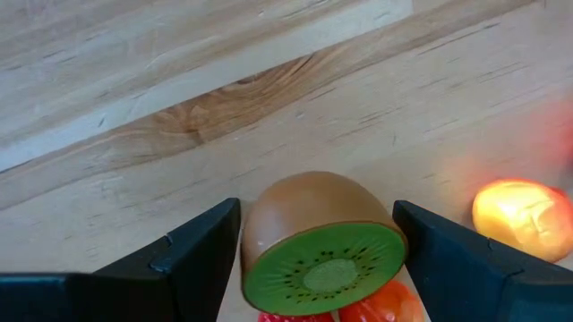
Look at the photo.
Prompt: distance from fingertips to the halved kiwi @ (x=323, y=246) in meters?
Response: 0.031

